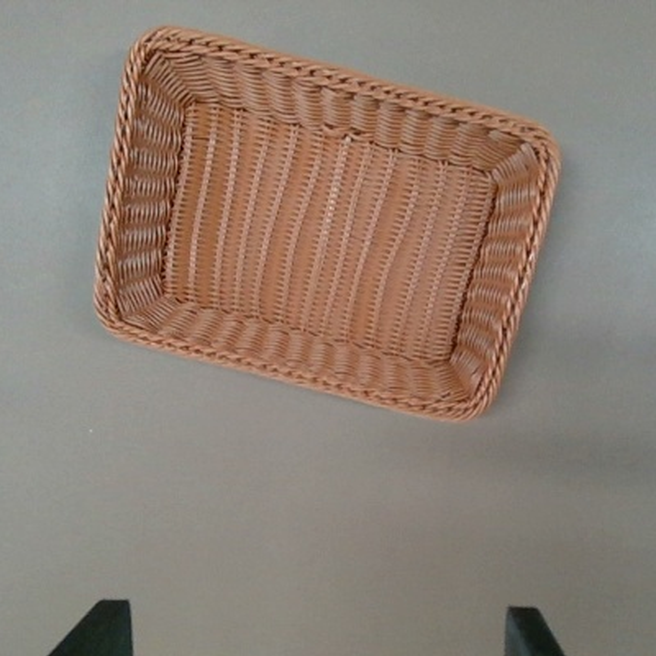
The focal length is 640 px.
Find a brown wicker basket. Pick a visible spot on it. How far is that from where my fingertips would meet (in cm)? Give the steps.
Where the fingertips would meet: pixel (319, 641), depth ≈ 16.4 cm
Brown wicker basket: pixel (327, 228), depth ≈ 56.1 cm
Forward = object depth - fingertip depth = 56.1 - 16.4 = 39.7 cm
Right of the fingertips ≈ -1.8 cm
Down from the fingertips ≈ -21.4 cm
Straight-line distance = sqrt(forward^2 + right^2 + down^2) = sqrt(39.7^2 + (-1.8)^2 + (-21.4)^2) = 45.1 cm
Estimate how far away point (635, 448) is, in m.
0.600
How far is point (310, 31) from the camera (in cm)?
52.6
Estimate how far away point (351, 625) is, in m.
0.650
